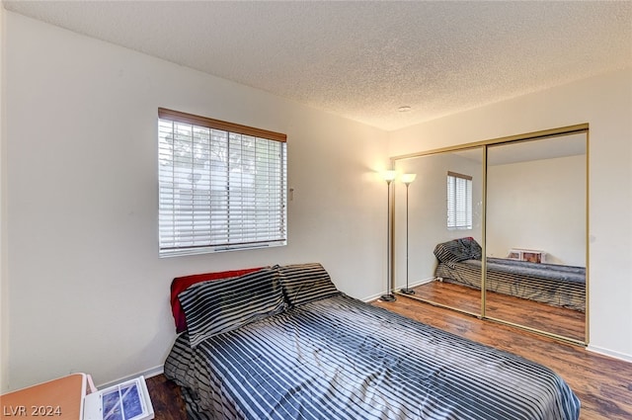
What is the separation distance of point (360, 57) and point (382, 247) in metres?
2.62

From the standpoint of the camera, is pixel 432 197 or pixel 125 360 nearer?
pixel 125 360

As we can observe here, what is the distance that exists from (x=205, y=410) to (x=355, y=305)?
1.43 metres

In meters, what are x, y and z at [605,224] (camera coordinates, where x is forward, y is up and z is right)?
(2.36, -0.13, 2.57)

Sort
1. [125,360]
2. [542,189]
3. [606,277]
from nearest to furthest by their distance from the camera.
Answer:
[125,360]
[606,277]
[542,189]

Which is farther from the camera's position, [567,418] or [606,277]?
[606,277]

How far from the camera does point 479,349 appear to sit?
178 centimetres

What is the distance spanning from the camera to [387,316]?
91.8 inches

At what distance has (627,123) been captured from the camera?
2.26m

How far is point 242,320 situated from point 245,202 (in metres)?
1.08

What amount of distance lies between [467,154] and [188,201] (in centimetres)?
321

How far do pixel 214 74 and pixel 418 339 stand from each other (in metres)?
2.72

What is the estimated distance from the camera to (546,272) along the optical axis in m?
2.94

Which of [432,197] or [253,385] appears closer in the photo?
[253,385]

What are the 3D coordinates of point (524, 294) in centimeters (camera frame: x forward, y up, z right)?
(314, -100, 246)

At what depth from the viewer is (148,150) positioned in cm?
205

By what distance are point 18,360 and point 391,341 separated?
2.35 meters

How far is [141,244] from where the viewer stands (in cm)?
203

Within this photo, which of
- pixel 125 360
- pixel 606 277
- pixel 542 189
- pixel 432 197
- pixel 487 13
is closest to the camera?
pixel 487 13

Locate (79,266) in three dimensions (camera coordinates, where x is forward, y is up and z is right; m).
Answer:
(1.80, -0.38, -1.60)

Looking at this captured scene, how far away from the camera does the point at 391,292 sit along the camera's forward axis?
4.00m

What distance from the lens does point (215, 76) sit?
7.82 feet

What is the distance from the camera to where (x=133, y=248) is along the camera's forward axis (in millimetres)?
1993
